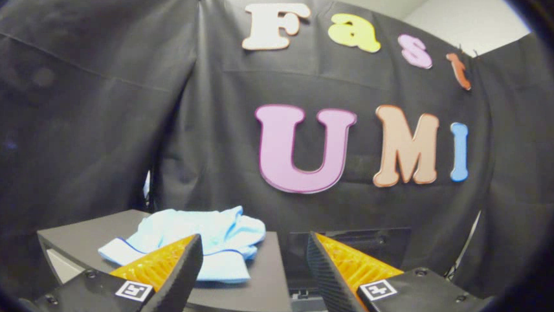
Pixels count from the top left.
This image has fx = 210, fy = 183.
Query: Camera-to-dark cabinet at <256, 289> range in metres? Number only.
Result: 0.20
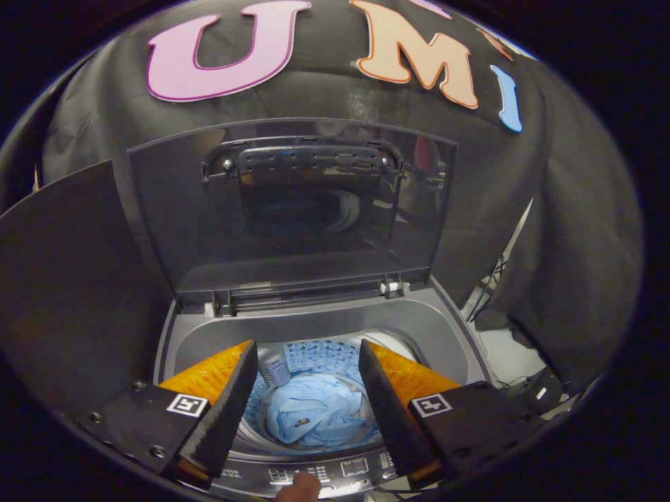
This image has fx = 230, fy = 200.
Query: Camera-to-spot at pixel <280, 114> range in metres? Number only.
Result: 0.30
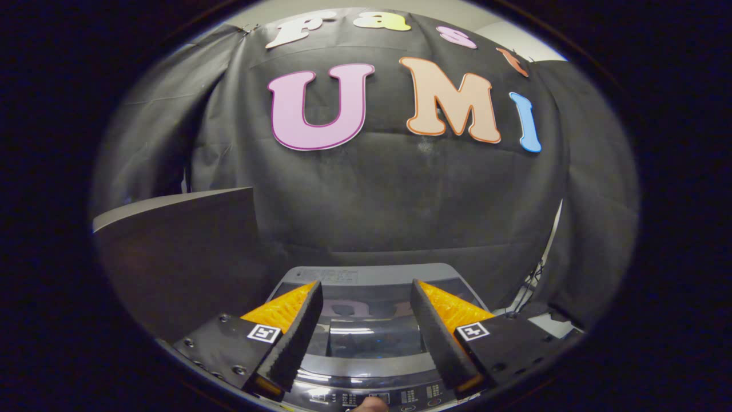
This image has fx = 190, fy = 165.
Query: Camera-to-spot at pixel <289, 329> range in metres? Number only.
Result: 0.07
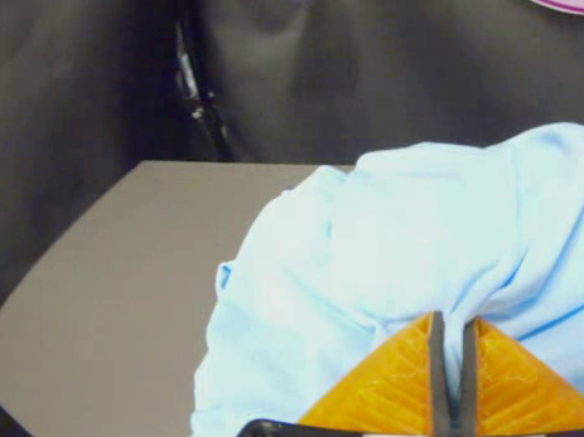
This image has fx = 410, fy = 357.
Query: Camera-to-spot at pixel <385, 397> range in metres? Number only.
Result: 0.10
